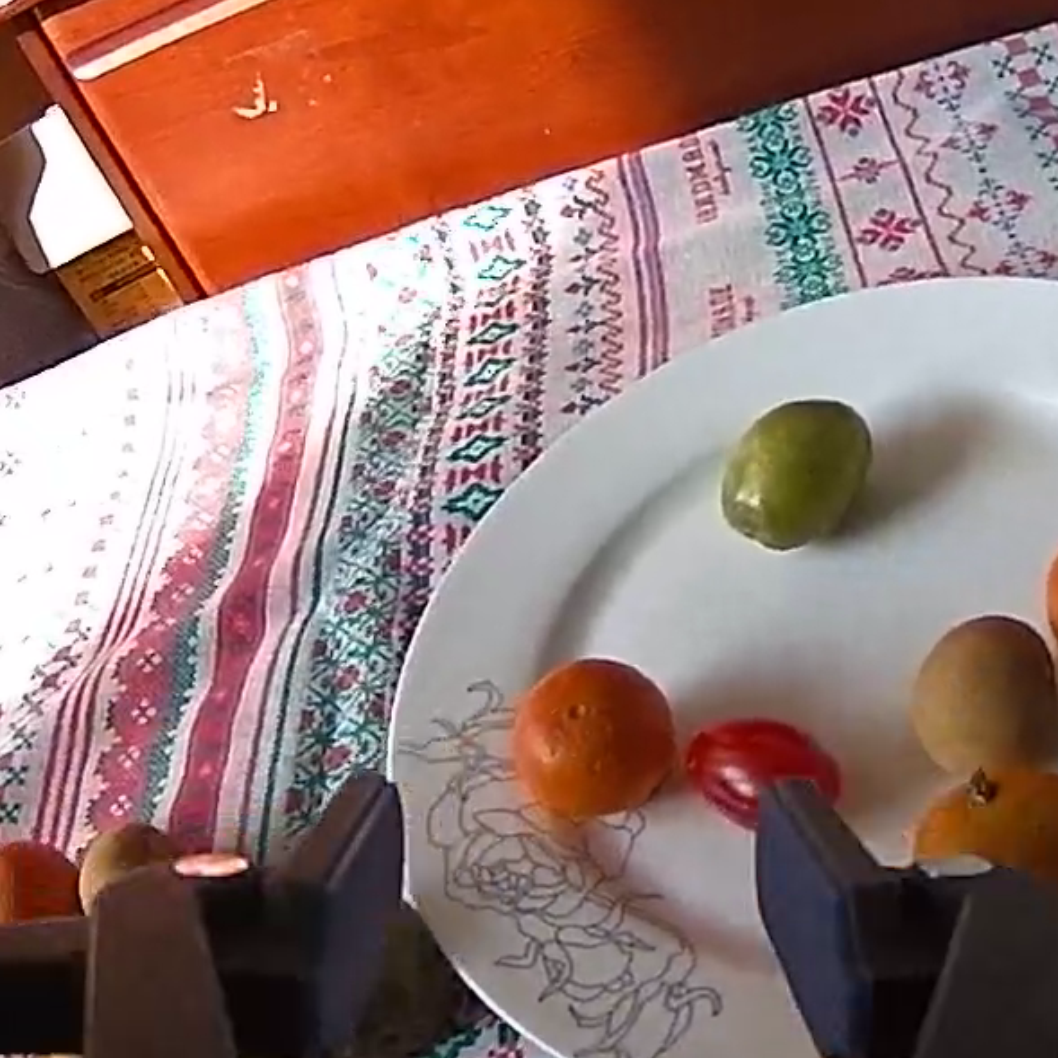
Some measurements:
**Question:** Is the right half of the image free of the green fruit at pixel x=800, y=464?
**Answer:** No

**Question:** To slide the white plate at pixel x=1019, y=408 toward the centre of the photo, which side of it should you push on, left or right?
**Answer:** Right

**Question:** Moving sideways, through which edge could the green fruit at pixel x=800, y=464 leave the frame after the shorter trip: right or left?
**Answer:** Right

